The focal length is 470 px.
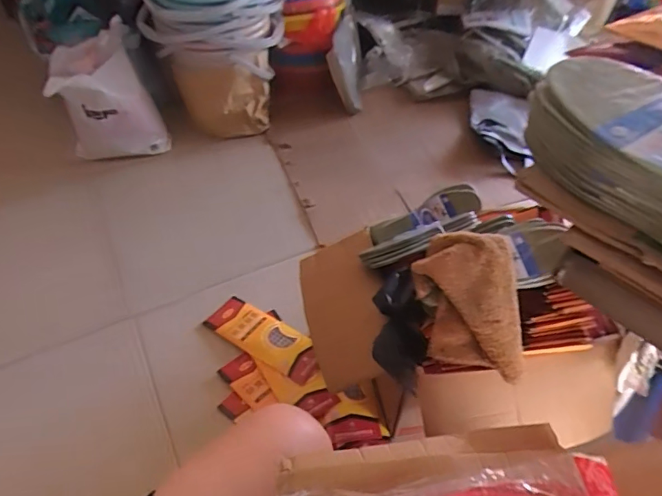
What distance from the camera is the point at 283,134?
166.1 centimetres

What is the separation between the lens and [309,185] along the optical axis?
62.54 inches

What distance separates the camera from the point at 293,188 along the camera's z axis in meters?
1.420

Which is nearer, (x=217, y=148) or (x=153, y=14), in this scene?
(x=153, y=14)

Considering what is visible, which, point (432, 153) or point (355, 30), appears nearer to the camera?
point (432, 153)

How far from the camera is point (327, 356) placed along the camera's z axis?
2.667 feet

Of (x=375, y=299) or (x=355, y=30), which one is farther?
(x=355, y=30)

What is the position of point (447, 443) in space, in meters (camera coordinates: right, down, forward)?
(0.105, 0.176, 0.419)

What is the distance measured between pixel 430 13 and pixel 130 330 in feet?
5.613

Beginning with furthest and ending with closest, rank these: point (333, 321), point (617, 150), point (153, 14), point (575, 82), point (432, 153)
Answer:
point (432, 153)
point (153, 14)
point (333, 321)
point (575, 82)
point (617, 150)

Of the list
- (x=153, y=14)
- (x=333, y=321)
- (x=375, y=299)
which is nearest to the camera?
(x=375, y=299)

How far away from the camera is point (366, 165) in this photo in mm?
1600

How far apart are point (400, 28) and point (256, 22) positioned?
849mm

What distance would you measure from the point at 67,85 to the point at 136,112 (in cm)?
17.2

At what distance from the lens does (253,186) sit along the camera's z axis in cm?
152.8

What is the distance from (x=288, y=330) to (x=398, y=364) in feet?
1.475

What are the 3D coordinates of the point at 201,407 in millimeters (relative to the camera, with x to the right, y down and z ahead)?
(-264, 327, 969)

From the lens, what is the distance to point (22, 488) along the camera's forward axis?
102.8cm

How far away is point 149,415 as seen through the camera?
3.293ft

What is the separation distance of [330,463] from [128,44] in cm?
140.4

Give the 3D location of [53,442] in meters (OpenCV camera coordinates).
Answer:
(-0.610, 0.430, 1.056)

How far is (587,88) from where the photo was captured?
0.268 metres

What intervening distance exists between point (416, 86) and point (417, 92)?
0.106ft
